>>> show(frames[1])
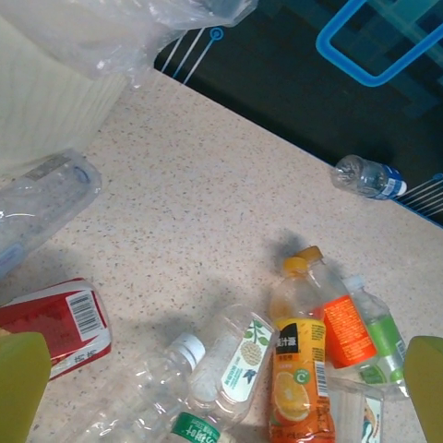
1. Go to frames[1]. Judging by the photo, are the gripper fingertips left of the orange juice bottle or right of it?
left
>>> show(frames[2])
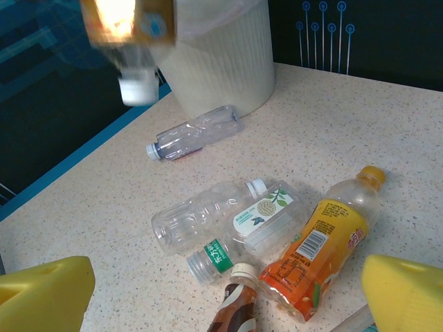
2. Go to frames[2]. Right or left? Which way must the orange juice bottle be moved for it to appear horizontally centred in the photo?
left
